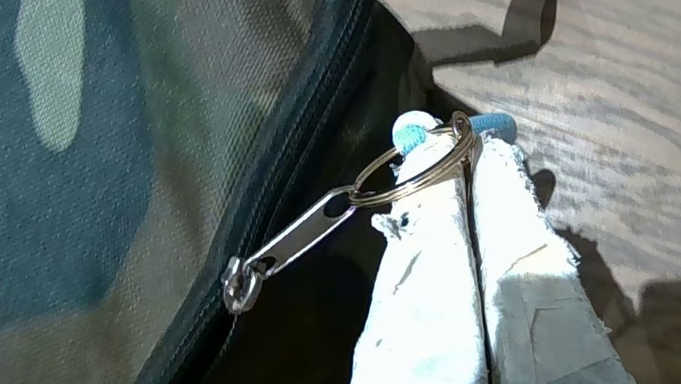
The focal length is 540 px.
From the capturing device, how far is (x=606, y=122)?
0.253 m

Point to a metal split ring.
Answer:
(416, 172)

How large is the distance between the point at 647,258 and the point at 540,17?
13.5 cm

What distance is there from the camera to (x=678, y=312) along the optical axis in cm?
22.8

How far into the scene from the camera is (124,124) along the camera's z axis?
5.44 inches

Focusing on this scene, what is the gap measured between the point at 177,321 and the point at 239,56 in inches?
2.47

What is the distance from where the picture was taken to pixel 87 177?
141 millimetres

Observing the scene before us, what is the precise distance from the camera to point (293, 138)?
12.5 cm

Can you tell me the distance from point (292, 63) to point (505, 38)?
189 millimetres

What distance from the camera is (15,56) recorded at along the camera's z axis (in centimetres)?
15.4

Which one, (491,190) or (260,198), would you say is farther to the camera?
(260,198)

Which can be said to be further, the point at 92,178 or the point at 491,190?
the point at 92,178

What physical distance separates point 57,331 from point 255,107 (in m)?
0.073

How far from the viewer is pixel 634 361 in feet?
0.763

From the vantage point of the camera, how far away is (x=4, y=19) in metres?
0.156

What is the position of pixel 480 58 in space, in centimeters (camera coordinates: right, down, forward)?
(7.5, -7.2, 28.1)

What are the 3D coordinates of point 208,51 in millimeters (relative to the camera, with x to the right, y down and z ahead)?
(-31, -33, 132)

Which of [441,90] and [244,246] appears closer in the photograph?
[244,246]
